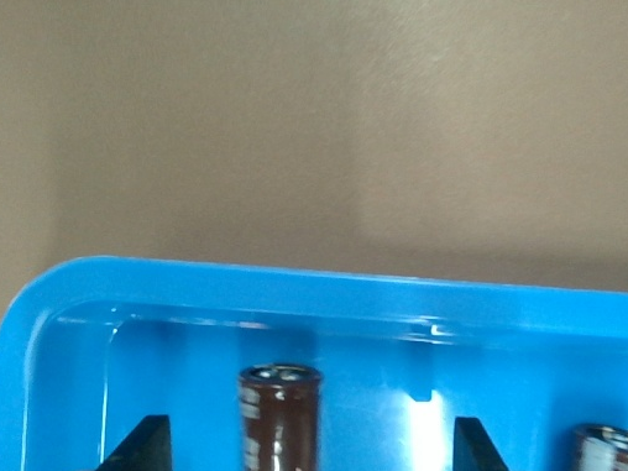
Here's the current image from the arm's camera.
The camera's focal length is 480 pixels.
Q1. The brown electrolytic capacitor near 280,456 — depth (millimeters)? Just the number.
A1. 144

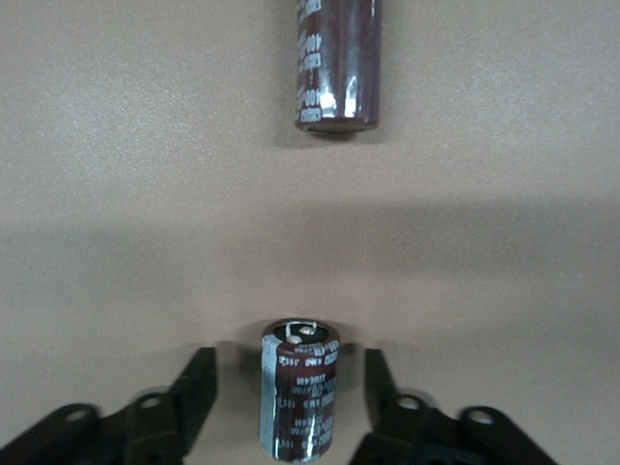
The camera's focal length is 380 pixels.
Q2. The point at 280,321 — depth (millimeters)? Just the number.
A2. 155

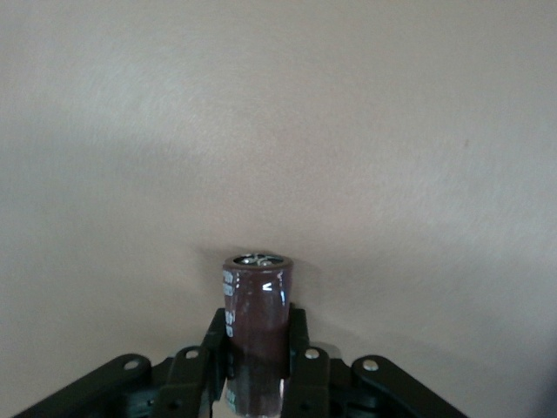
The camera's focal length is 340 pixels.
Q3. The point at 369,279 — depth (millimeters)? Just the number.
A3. 161

